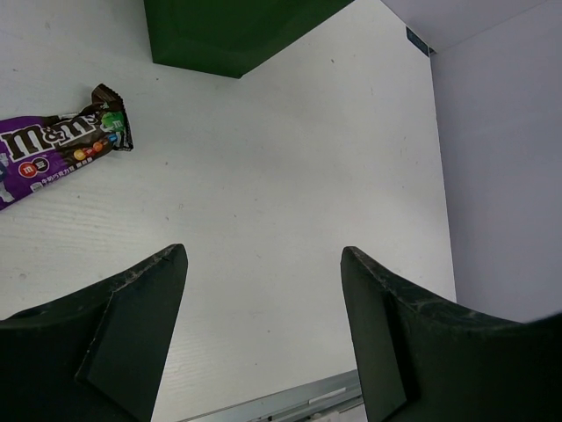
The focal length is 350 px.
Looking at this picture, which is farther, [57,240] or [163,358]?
[57,240]

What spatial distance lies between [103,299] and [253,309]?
0.314 meters

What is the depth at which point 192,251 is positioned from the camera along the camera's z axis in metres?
0.350

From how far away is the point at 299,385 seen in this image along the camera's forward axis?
0.417 meters

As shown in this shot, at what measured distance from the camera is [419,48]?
81.1 cm

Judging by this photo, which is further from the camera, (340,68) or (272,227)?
(340,68)

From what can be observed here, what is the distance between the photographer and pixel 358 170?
56.7 centimetres

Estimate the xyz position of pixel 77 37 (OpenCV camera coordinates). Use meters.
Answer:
(-0.176, -0.158, 0.305)

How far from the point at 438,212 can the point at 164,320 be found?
74.6 cm

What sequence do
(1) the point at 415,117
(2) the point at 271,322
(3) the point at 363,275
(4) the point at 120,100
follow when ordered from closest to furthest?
(3) the point at 363,275 → (4) the point at 120,100 → (2) the point at 271,322 → (1) the point at 415,117

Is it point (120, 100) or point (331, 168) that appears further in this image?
point (331, 168)

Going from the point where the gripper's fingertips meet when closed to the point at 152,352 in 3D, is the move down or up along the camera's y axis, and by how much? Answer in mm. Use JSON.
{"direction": "down", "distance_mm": 28}

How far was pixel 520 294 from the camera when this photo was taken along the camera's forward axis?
0.704 m

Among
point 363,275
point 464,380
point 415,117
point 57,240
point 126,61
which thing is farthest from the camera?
point 415,117

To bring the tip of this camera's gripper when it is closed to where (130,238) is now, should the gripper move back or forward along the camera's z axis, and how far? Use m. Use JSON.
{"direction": "forward", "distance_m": 0.161}

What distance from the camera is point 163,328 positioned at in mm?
122

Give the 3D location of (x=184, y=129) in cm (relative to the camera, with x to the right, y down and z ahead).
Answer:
(-9.4, -8.9, 36.4)

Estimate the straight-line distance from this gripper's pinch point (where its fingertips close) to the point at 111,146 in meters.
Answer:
0.206

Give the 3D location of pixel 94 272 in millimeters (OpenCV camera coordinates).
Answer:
(-151, 49, 288)

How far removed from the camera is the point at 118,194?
31.0cm

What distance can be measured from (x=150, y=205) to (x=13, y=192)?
0.351 ft

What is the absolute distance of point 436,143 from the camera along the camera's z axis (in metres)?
0.796

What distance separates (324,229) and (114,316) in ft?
1.373

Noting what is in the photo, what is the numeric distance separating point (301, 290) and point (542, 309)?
555mm

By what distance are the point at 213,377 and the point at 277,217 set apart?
19.4cm

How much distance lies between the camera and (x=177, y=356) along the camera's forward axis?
12.75 inches

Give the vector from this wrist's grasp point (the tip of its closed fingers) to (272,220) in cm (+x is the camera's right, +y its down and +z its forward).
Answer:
(0.3, -1.0, 27.7)
